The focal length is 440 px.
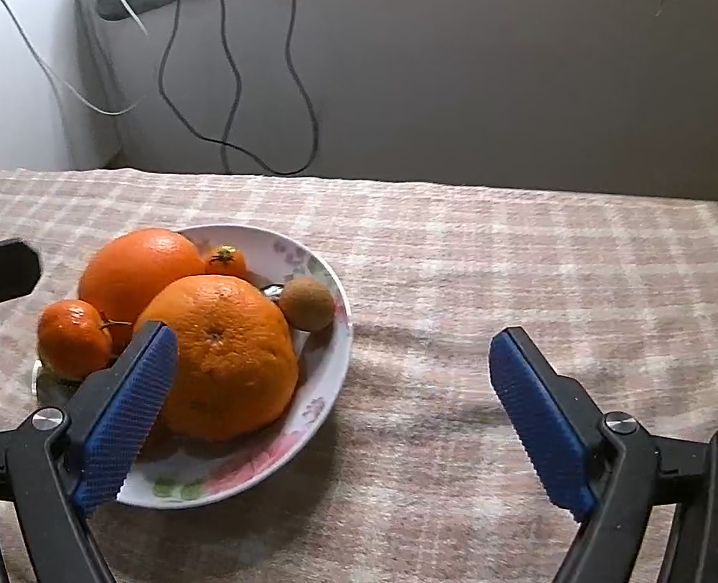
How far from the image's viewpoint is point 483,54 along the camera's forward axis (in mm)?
490

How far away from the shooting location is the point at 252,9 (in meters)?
0.476

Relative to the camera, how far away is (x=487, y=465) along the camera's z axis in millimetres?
188

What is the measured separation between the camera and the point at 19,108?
44.9cm

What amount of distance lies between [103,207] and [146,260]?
203 millimetres

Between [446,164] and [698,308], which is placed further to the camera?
[446,164]

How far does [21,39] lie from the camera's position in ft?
1.353

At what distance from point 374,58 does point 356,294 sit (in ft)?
1.290

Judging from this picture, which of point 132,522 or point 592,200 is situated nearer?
point 132,522

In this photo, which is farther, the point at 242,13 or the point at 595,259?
the point at 242,13

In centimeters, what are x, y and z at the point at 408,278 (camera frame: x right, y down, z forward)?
(3.0, -0.8, 27.4)

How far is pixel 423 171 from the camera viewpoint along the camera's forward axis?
635 millimetres

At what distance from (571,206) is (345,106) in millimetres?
378

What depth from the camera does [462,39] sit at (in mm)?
480

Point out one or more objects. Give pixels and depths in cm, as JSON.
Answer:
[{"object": "brown kiwi-like fruit", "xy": [306, 304], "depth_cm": 20.3}]

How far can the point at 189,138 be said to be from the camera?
641mm

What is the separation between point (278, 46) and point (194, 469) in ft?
1.728

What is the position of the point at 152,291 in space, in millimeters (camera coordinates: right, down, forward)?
(-99, 3, 198)
